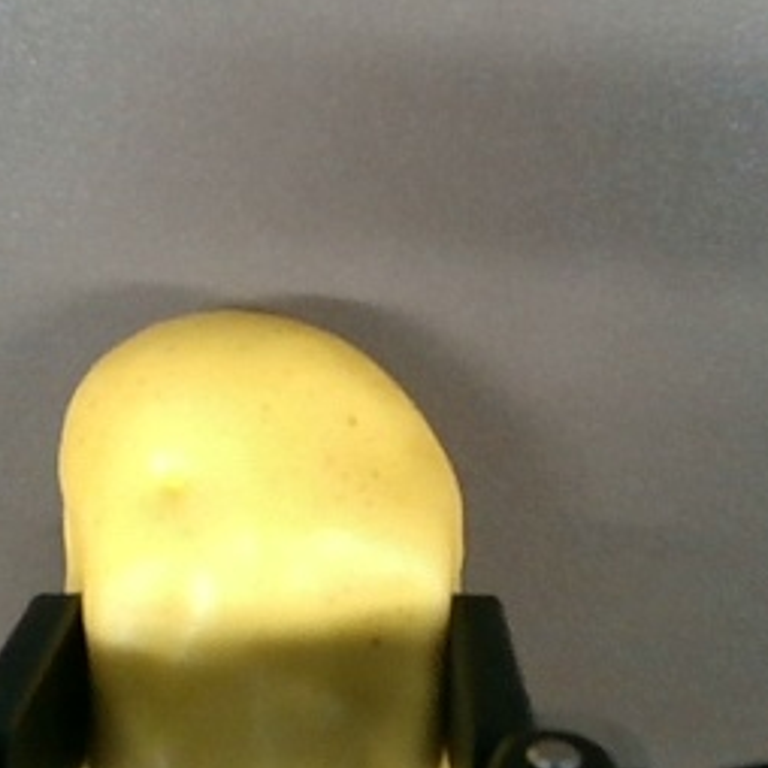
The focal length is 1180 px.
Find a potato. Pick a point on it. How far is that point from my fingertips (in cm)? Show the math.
Where the fingertips would meet: pixel (265, 709), depth ~ 16.4 cm
Potato: pixel (255, 530), depth ~ 14.2 cm
Ahead = object depth - fingertip depth = 14.2 - 16.4 = -2.2 cm
Right of the fingertips ~ 0.0 cm
Down from the fingertips ~ -3.0 cm
Straight-line distance = sqrt(ahead**2 + right**2 + down**2) = sqrt((-2.2)**2 + 0.0**2 + (-3.0)**2) = 3.7 cm
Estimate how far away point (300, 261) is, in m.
0.175
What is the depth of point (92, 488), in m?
0.151
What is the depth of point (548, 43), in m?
0.168
